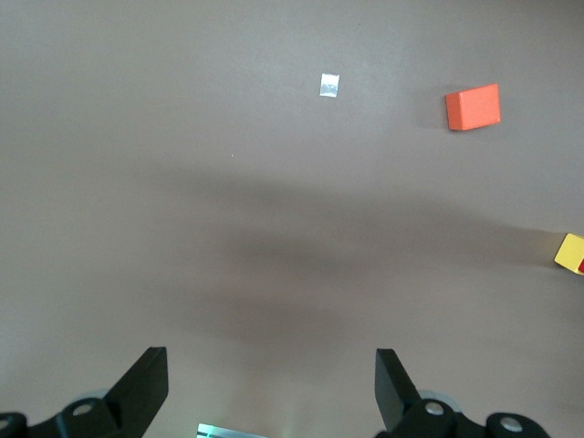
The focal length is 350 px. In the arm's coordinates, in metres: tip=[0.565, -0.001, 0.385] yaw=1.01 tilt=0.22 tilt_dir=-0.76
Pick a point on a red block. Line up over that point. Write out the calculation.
Red block: at (473, 109)
Spot straight below the gripper: (299, 187)
Gap right in the image ~ 0.230 m
Gap up in the image ~ 0.111 m
Image right, in the arm's axes = (cos(yaw), sin(yaw)) = (cos(1.01), sin(1.01)) = (0.532, 0.847)
Image up, in the arm's axes = (-sin(yaw), cos(yaw)) = (-0.847, 0.532)
Move = gap right * image right + gap up * image up = 0.230 * (0.532, 0.847) + 0.111 * (-0.847, 0.532) = (0.028, 0.254) m
Target = tip + move = (0.565, -0.001) + (0.028, 0.254) = (0.593, 0.253) m
Distance to move = sqrt(0.028**2 + 0.254**2) = 0.256 m
Lined up to begin with (within 0.02 m)? 0.256 >= 0.02, so no
